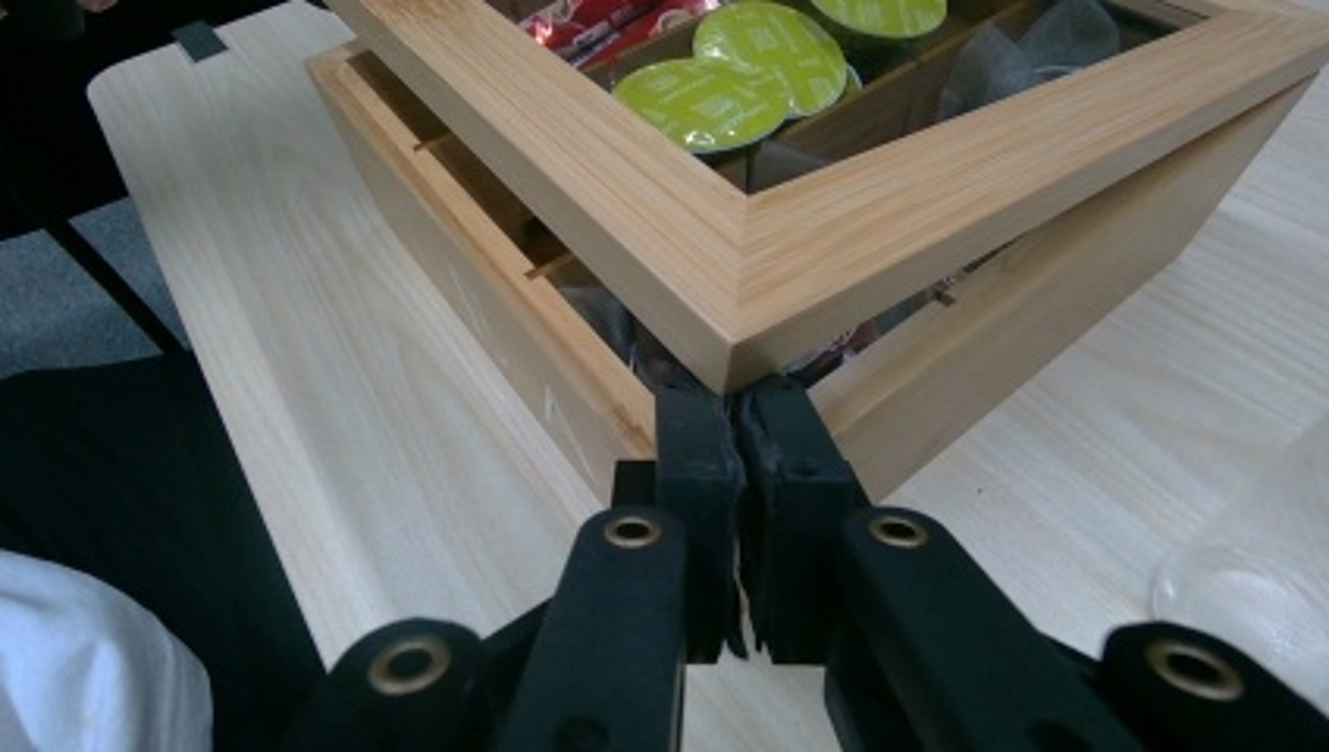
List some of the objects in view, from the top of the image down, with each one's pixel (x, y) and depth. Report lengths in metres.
- wooden box: [1139, 224], 0.187 m
- clear plastic cup: [1255, 578], 0.186 m

